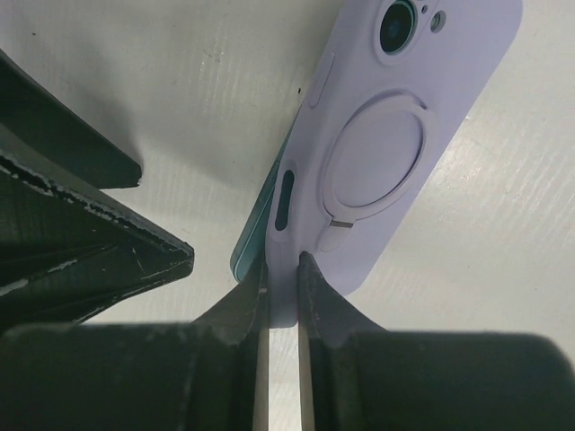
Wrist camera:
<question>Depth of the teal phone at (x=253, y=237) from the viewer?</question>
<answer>Close to 13.9 centimeters.</answer>
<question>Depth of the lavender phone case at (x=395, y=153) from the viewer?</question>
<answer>Close to 15.0 centimeters.</answer>
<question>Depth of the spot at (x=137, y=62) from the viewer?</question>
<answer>Close to 16.7 centimeters.</answer>
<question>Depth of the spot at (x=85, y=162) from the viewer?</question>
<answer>Close to 16.7 centimeters.</answer>
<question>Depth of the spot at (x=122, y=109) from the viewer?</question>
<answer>Close to 17.7 centimeters.</answer>
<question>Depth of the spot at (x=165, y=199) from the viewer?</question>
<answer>Close to 19.1 centimeters.</answer>
